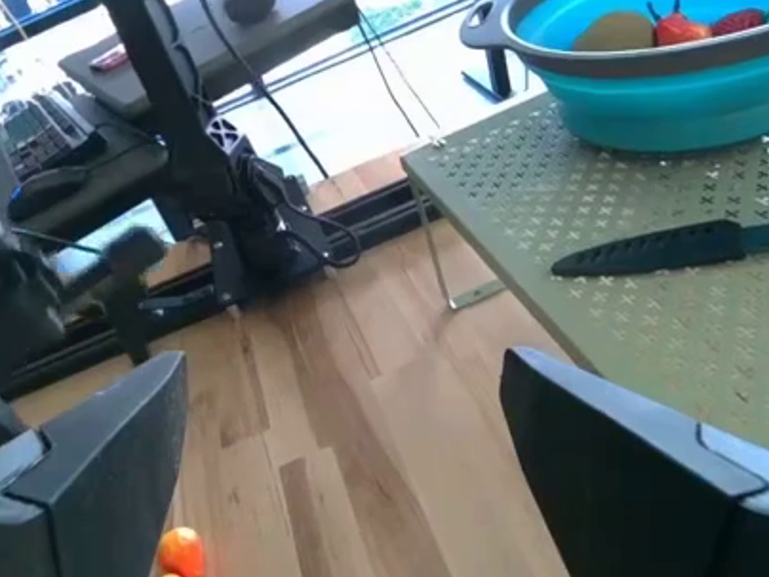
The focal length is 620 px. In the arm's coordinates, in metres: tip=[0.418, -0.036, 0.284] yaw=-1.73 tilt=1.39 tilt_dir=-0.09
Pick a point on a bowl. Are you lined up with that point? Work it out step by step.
Bowl: pixel (690, 96)
Spot straight below the gripper: below the image
Offset right in the image ≈ 0.162 m
Offset up in the image ≈ 0.212 m
Image right, in the arm's axes = (cos(yaw), sin(yaw)) = (cos(-1.73), sin(-1.73)) = (-0.159, -0.987)
Image up, in the arm's axes = (-sin(yaw), cos(yaw)) = (0.987, -0.159)
Move = offset right · image right + offset up · image up = 0.162 · (-0.159, -0.987) + 0.212 · (0.987, -0.159) = (0.183, -0.194) m
Target = tip + move = (0.418, -0.036) + (0.183, -0.194) = (0.601, -0.230) m
Length of the move = √(0.183² + (-0.194)²) = 0.267 m
Lined up (within 0.02 m)? 0.267 ≥ 0.02, so no
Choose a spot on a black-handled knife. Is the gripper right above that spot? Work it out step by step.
Black-handled knife: pixel (714, 242)
Spot straight below the gripper: below the image
Offset right in the image ≈ 0.144 m
Offset up in the image ≈ 0.159 m
Image right, in the arm's axes = (cos(yaw), sin(yaw)) = (cos(-1.73), sin(-1.73)) = (-0.159, -0.987)
Image up, in the arm's axes = (-sin(yaw), cos(yaw)) = (0.987, -0.159)
Move = offset right · image right + offset up · image up = 0.144 · (-0.159, -0.987) + 0.159 · (0.987, -0.159) = (0.134, -0.167) m
Target = tip + move = (0.418, -0.036) + (0.134, -0.167) = (0.552, -0.203) m
Length of the move = √(0.134² + (-0.167)²) = 0.214 m
Lined up (within 0.02 m)? 0.214 ≥ 0.02, so no
